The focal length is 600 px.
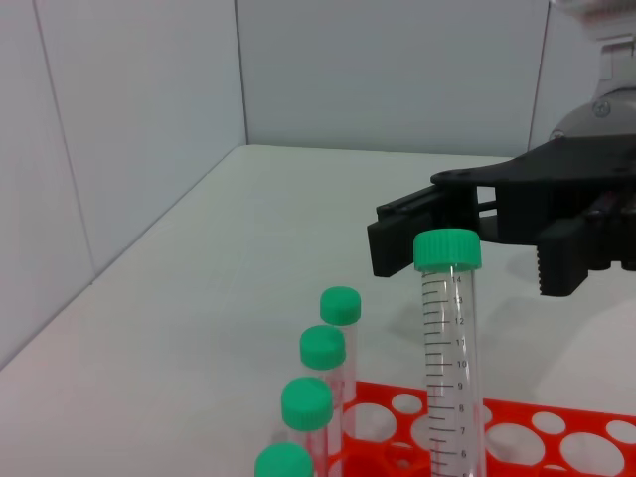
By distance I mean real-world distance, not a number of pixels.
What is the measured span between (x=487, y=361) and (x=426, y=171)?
35.7cm

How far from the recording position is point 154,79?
601 millimetres

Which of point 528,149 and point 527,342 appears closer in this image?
point 527,342

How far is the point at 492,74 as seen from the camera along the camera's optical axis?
745 mm

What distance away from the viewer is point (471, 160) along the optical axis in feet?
2.57

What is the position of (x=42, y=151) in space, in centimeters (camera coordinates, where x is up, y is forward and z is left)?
(6.8, 46.1, 20.3)

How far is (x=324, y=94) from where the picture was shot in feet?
2.63

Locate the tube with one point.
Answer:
(449, 348)

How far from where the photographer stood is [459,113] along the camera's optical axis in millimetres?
778

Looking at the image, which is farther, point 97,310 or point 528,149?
point 528,149

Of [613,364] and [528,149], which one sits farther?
[528,149]

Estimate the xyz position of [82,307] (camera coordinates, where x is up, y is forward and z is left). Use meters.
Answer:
(-0.056, 0.508, 0.190)

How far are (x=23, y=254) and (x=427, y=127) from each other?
20.67 inches

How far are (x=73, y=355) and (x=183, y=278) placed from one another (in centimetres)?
12.1

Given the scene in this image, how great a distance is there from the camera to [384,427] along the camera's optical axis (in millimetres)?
351

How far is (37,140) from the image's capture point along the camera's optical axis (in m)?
0.45

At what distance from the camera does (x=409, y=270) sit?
549 mm

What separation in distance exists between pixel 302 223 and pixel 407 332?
205mm
